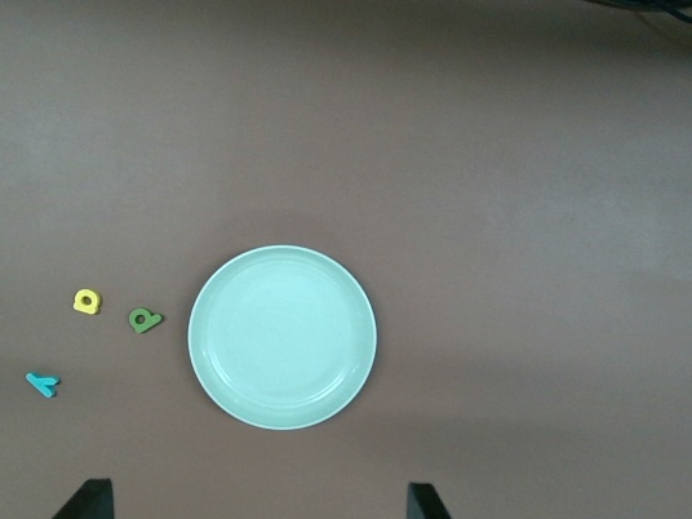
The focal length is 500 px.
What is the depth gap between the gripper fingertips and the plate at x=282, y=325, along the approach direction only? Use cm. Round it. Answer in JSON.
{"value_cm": 39}
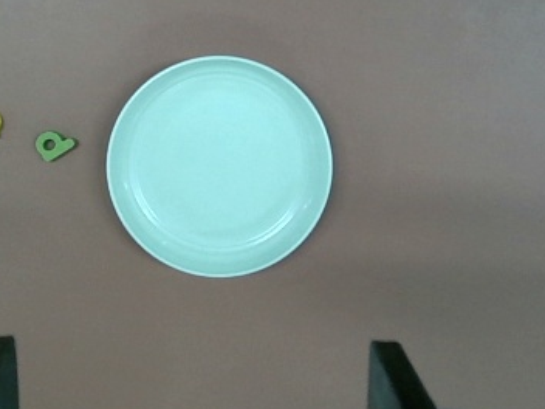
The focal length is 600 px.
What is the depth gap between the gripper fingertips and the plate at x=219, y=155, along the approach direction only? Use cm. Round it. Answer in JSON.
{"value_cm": 39}
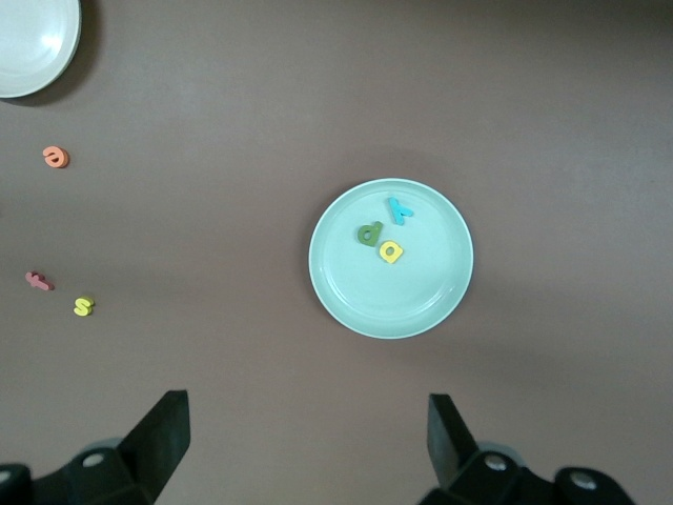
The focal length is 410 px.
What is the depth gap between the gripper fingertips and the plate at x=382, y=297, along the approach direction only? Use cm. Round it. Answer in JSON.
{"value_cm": 36}
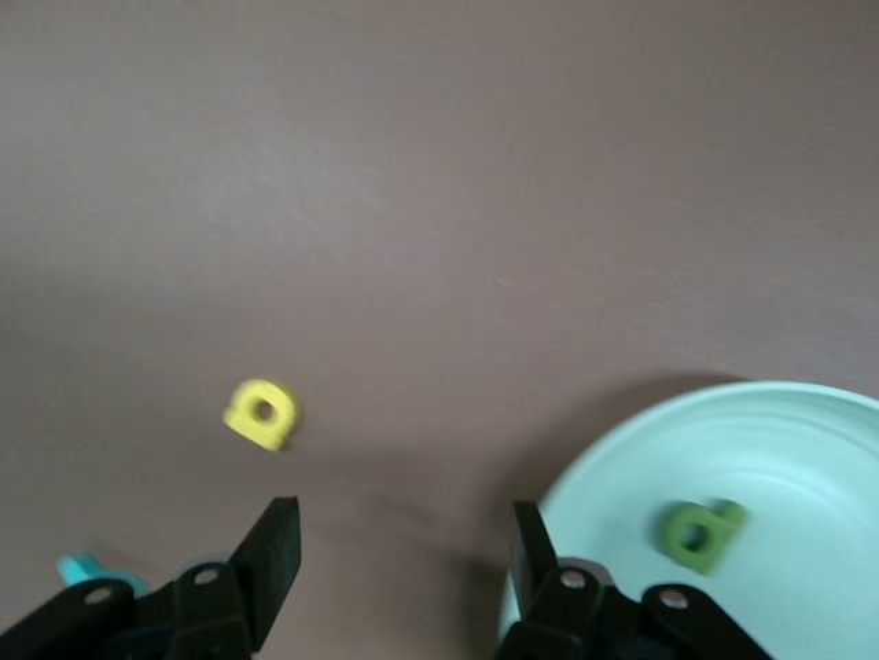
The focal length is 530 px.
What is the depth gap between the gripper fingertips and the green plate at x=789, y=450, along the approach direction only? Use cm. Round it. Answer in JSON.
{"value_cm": 5}
